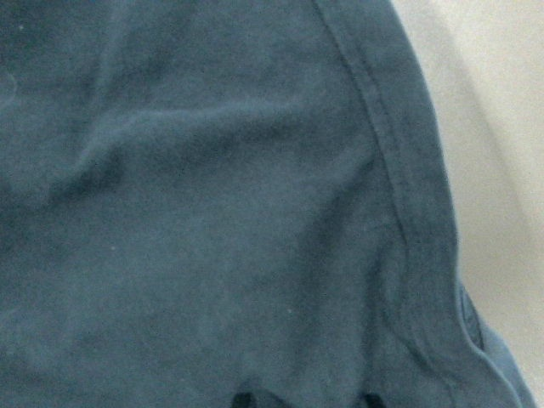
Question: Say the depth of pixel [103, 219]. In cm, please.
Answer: I'd say 14.5 cm.

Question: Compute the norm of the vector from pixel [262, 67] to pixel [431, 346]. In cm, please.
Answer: The distance is about 11.4 cm.

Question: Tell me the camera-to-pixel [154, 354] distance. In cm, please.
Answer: Maybe 13.6 cm.

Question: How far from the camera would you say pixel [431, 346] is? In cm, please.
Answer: Estimated at 13.5 cm.

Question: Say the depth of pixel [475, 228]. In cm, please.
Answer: 14.4 cm, roughly.

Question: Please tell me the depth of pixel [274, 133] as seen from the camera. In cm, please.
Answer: I'd say 14.0 cm.

